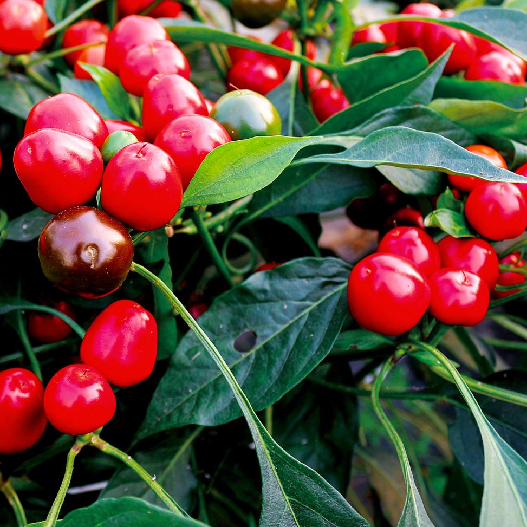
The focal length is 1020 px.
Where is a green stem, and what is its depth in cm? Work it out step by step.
Position in the image: (138, 470)
Endpoints: (92, 434), (187, 515)
Apparent size = sqrt((187 - 92)^2 + (515 - 434)^2) = 125 px
Real size: about 3.0 cm
Distance = focal length * real size / apparent size = 1020 * 3.0 / 125 = 24.5 cm
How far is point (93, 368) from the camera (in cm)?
24.6
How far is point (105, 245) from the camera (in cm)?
22.2
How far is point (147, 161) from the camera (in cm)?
22.3
